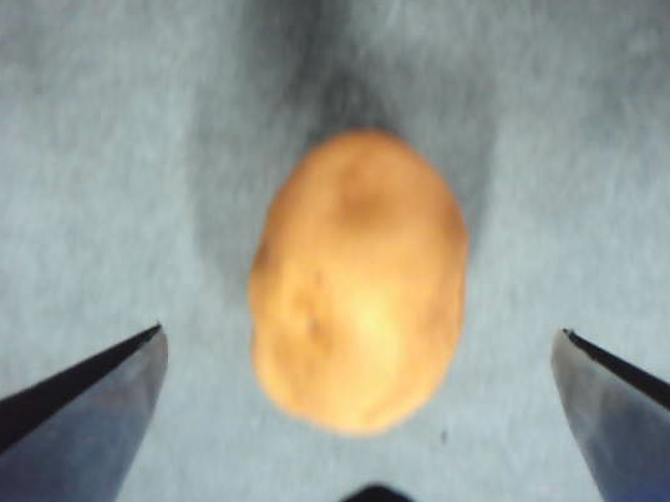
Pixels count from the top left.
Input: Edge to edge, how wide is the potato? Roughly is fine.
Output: 6 centimeters
